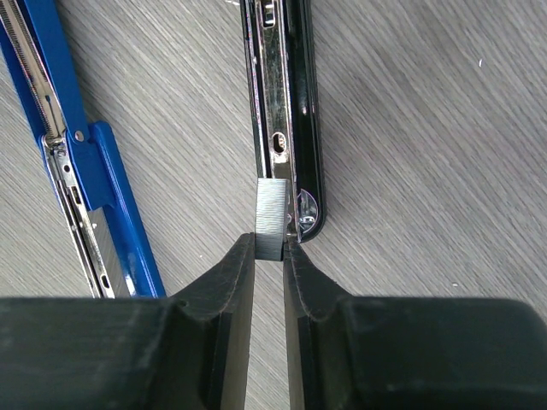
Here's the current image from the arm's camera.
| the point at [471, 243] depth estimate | 18 centimeters |
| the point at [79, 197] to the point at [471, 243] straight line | 22 centimeters |
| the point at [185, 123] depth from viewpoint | 19 centimeters |
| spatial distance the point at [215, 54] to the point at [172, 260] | 13 centimeters |
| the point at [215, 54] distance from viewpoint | 17 centimeters |
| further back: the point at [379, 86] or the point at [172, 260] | The point at [172, 260] |
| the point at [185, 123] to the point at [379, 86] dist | 11 centimeters |
